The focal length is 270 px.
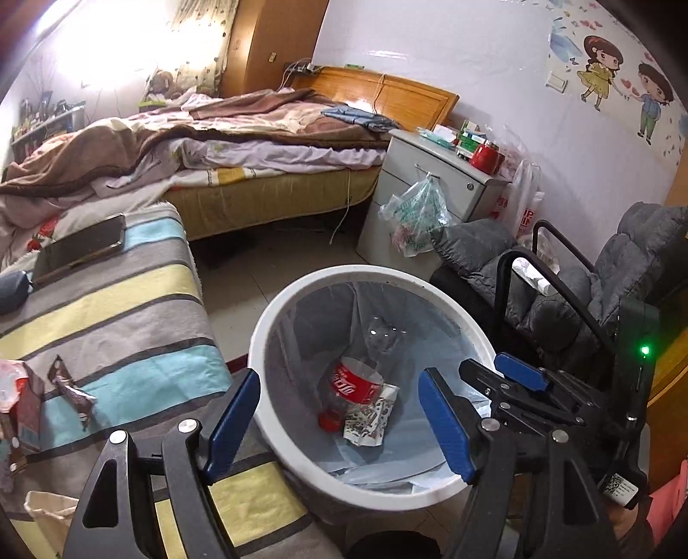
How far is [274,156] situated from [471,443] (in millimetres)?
865

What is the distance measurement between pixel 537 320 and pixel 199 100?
1.90 metres

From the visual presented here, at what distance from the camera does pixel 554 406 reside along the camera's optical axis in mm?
147

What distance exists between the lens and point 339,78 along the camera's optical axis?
4.129 ft

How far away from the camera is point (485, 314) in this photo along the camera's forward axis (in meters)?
0.47

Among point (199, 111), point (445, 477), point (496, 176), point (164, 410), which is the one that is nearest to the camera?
point (164, 410)

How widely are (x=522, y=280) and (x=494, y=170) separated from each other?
1.414ft

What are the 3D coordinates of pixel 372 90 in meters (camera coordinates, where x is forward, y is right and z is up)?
(1.128, 0.175, 1.193)

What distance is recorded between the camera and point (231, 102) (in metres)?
1.12

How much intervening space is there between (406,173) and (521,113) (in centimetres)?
66.6

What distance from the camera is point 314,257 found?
106.0 centimetres

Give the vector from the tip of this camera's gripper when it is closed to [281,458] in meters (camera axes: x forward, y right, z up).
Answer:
(0.014, -0.038, -0.064)

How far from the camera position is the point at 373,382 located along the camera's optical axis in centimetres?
28.8

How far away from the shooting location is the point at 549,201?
0.78 metres

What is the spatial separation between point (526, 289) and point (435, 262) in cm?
41.5

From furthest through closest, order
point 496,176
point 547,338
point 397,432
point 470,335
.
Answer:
point 496,176 → point 547,338 → point 397,432 → point 470,335

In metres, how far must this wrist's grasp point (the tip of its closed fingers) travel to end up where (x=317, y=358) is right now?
0.20

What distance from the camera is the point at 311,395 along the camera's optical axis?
0.31m

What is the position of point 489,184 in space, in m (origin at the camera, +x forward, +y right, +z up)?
(0.649, 0.444, 0.353)

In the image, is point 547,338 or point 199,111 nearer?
point 547,338

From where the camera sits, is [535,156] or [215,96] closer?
[535,156]

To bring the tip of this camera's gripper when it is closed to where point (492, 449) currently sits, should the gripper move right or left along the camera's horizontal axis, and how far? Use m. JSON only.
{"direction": "right", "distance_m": 0.045}

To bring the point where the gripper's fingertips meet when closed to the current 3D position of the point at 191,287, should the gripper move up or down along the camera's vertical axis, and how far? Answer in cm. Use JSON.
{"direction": "up", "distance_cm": 4.9}

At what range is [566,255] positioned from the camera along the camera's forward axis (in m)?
0.76

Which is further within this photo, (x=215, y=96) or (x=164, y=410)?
(x=215, y=96)

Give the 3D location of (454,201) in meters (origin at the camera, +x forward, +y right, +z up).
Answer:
(0.722, 0.347, 0.309)

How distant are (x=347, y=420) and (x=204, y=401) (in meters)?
0.20
